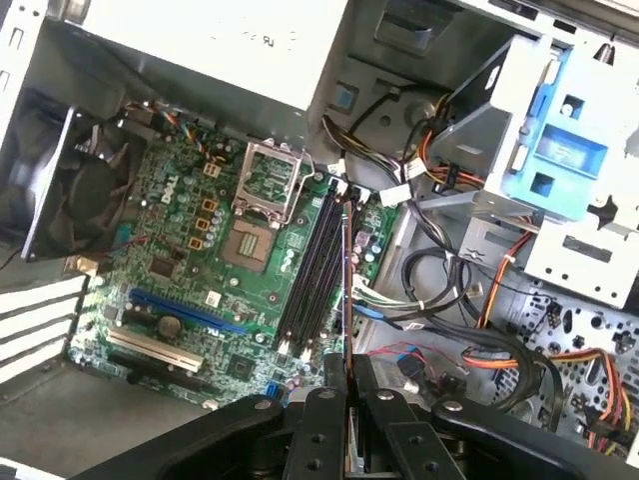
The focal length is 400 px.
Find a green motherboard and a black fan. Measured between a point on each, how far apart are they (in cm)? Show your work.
Green motherboard: pixel (185, 249), depth ≈ 36.0 cm
Black fan: pixel (72, 172), depth ≈ 23.3 cm
Offset in the image plane ≈ 5.3 cm
Depth offset = 36.0 − 23.3 = 12.7 cm
Distance = √(offset in the image plane² + depth offset²) = √(5.3² + 12.7²) = 13.8 cm
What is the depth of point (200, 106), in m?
0.31
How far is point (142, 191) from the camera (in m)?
0.36
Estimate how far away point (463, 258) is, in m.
0.32
